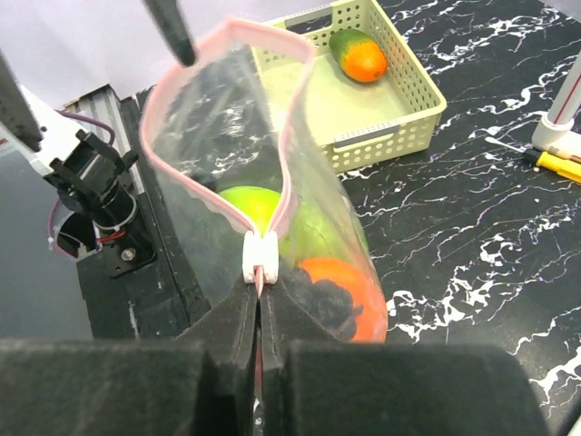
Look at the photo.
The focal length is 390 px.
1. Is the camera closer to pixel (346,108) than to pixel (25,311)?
No.
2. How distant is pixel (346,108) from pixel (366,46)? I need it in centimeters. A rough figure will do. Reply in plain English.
Approximately 10cm.
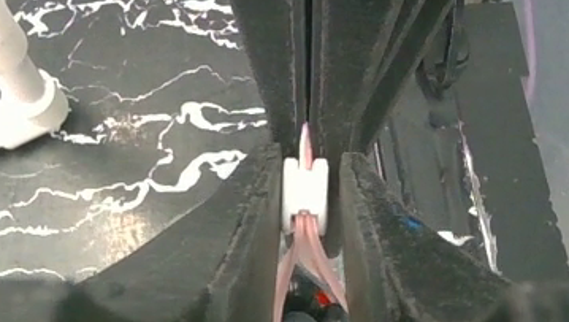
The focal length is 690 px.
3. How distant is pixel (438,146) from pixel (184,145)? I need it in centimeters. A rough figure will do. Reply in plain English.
Approximately 18cm.
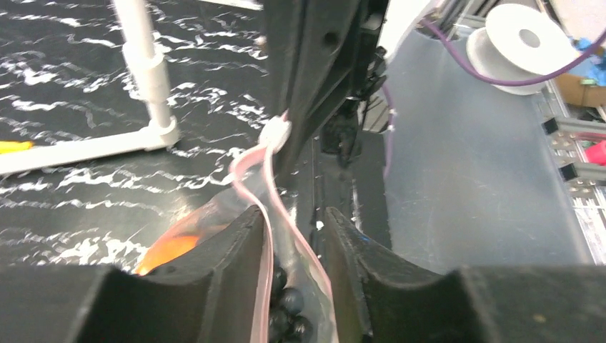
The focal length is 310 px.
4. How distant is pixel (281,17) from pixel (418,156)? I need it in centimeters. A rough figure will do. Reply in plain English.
Approximately 47cm.
